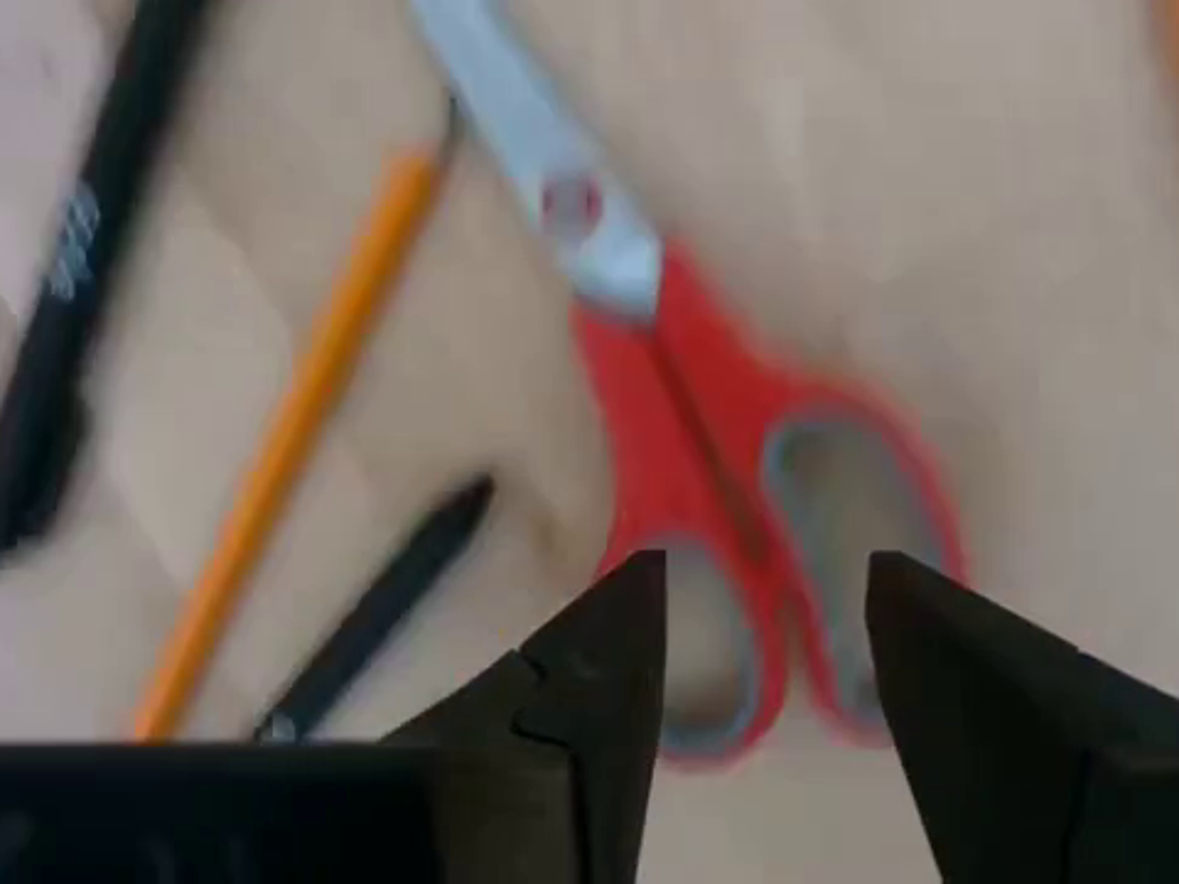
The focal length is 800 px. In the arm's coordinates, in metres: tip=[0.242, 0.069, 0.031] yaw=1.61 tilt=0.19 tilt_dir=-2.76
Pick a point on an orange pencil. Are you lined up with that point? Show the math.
Orange pencil: at (295, 428)
Spot straight below the gripper: (761, 510)
Offset right in the image: about -0.089 m
Offset up in the image: about 0.013 m
Image right, in the arm's axes = (cos(yaw), sin(yaw)) = (cos(1.61), sin(1.61)) = (-0.039, 0.999)
Image up, in the arm's axes = (-sin(yaw), cos(yaw)) = (-0.999, -0.039)
Move = offset right * image right + offset up * image up = -0.089 * (-0.039, 0.999) + 0.013 * (-0.999, -0.039) = (-0.010, -0.089) m
New position = tip + move = (0.242, 0.069) + (-0.010, -0.089) = (0.232, -0.020) m
Length of the move = sqrt((-0.010)^2 + (-0.089)^2) = 0.090 m
Lined up (within 0.02 m)? 0.090 >= 0.02, so no
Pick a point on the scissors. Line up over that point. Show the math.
Scissors: at (723, 502)
Spot straight below the gripper: (761, 510)
Offset right in the image: about -0.007 m
Offset up in the image: about 0.001 m
Image right, in the arm's axes = (cos(yaw), sin(yaw)) = (cos(1.61), sin(1.61)) = (-0.039, 0.999)
Image up, in the arm's axes = (-sin(yaw), cos(yaw)) = (-0.999, -0.039)
Move = offset right * image right + offset up * image up = -0.007 * (-0.039, 0.999) + 0.001 * (-0.999, -0.039) = (-0.001, -0.007) m
New position = tip + move = (0.242, 0.069) + (-0.001, -0.007) = (0.241, 0.062) m
Length of the move = sqrt((-0.001)^2 + (-0.007)^2) = 0.007 m
Lined up already (within 0.02 m)? 0.007 < 0.02, so yes
